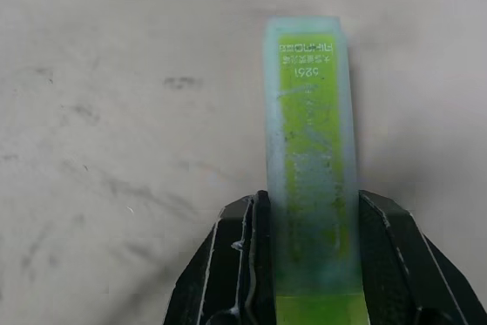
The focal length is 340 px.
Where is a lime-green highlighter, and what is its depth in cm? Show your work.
Pixel: (321, 312)
Edges: (271, 200), (357, 195)
Apparent span = sqrt((357 - 271)^2 + (200 - 195)^2) = 86 px
Actual span ≈ 2.3 cm
Distance = focal length * actual span / apparent span = 340 * 2.3 / 86 = 9.1 cm
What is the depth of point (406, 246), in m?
0.067
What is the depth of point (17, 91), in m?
0.115
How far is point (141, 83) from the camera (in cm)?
11.8
